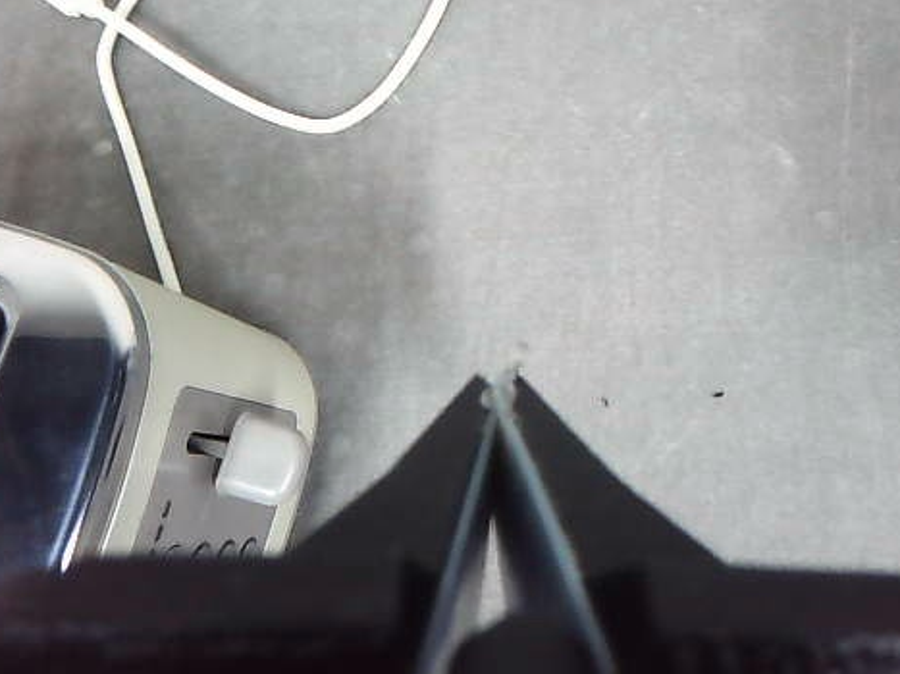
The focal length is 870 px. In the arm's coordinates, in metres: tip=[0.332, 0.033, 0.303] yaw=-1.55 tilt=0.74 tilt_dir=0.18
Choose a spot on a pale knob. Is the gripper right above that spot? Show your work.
Pale knob: pixel (259, 459)
Where the gripper would land: (596, 497)
Error right in the image ≈ -0.101 m
Error up in the image ≈ 0.004 m
Image right, in the arm's axes = (cos(yaw), sin(yaw)) = (cos(-1.55), sin(-1.55)) = (0.021, -1.000)
Image up, in the arm's axes = (-sin(yaw), cos(yaw)) = (1.000, 0.021)
Move = error right × image right + error up × image up = -0.101 × (0.021, -1.000) + 0.004 × (1.000, 0.021) = (0.002, 0.101) m
Target = tip + move = (0.332, 0.033) + (0.002, 0.101) = (0.334, 0.134) m
Distance to move = √(0.002² + 0.101²) = 0.101 m
Lined up (within 0.02 m)? 0.101 ≥ 0.02, so no
